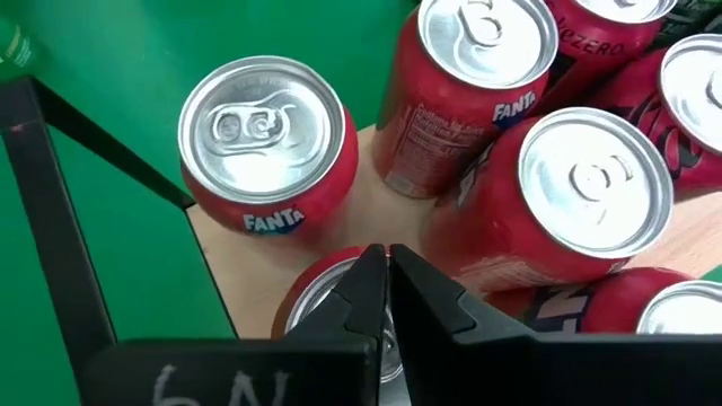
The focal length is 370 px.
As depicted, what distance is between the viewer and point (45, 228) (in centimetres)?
9.4

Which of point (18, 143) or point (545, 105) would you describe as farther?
point (545, 105)

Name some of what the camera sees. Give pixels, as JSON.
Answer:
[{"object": "red canned beverage", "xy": [302, 296]}]

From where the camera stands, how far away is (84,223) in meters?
0.267

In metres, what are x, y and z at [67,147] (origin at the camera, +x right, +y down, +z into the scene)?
(-0.227, -0.041, 0.283)

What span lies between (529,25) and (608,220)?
79mm

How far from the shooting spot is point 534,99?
14.2cm

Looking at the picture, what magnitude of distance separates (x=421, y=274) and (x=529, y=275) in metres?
0.076

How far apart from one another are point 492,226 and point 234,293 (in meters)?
0.159

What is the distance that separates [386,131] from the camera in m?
0.195

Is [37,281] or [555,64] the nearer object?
[555,64]

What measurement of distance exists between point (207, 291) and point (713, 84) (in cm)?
29.1

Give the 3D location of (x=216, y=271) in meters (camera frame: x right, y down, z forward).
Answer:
(-0.087, 0.044, 0.225)

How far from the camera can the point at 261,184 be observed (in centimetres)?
11.6

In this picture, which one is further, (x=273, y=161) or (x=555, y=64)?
(x=555, y=64)

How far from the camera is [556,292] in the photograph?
0.151m

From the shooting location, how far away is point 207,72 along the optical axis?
12.22 inches

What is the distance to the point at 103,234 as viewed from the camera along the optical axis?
26.6cm
